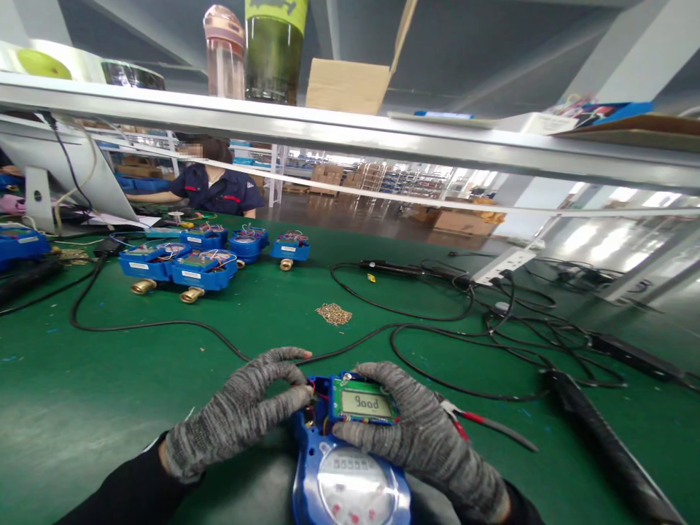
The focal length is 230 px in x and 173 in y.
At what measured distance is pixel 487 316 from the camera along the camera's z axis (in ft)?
2.217

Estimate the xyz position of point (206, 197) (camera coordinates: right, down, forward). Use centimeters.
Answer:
(-89.2, -53.8, 127.2)

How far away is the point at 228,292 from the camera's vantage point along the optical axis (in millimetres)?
527

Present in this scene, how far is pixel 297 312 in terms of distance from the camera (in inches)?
19.80

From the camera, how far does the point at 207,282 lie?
44.2 centimetres

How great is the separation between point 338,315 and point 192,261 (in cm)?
35.5

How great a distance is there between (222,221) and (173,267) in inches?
43.56

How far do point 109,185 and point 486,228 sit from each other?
7.737 m

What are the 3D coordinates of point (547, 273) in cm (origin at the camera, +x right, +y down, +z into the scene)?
(90.3, 6.7, 121.1)

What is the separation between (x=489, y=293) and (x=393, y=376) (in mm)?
697

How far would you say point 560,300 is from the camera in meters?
0.921

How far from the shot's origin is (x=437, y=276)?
0.825 metres

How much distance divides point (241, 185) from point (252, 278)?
1009 mm

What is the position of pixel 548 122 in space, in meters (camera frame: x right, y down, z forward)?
(0.308, -0.293, 0.410)

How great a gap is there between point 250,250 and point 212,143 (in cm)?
103.5

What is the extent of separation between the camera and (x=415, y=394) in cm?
22.8

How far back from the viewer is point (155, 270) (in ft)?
1.437

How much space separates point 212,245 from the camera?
1.964 ft
